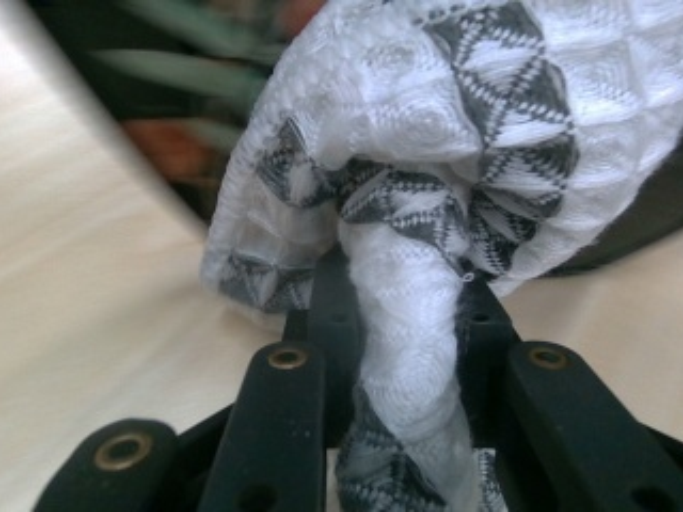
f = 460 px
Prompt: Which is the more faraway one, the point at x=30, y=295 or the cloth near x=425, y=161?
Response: The point at x=30, y=295.

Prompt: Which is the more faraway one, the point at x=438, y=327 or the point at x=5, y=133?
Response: The point at x=5, y=133.

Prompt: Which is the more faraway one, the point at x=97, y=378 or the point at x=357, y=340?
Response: The point at x=97, y=378.

